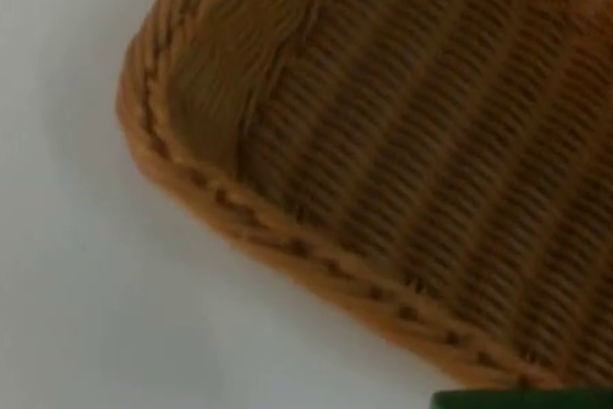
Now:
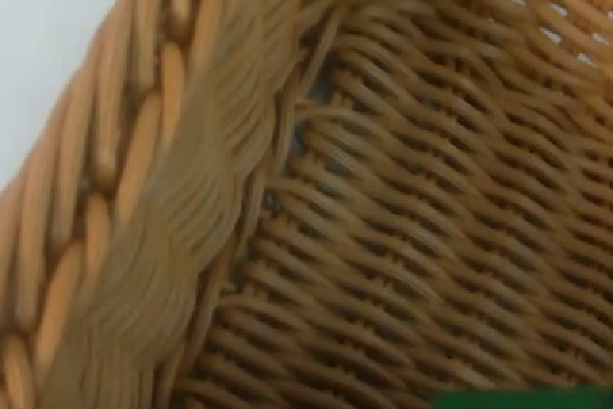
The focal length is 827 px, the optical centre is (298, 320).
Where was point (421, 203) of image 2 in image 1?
[410, 28]
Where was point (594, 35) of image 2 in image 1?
out of view
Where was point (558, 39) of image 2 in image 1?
out of view
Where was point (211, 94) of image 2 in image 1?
out of view
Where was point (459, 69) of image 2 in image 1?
out of view
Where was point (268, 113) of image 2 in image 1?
out of view
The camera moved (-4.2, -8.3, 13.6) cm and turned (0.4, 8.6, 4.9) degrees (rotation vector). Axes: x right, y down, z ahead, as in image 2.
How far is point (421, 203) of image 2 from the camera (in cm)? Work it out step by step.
Same point in image 1: (410, 28)
Lens distortion: small
With the camera's turn undone = (410, 28) rotated by (-0.4, -8.6, -4.9) degrees = (260, 33)
Shift in y = 33 - 203 = -170 px
Pixels from centre = 33 - 320 = -287 px
Depth = (focal length * move down - pixels from centre * move ahead) / shift = (827 * (-8.3) - (-287) * 13.6) / (-170) = (-6864.1 - (-3903.2)) / (-170) = -2960.9 / (-170) = 17.4 cm
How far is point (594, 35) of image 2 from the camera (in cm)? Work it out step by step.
Same point in image 1: out of view, so can't triangulate
Depth by eye: about 18.7 cm
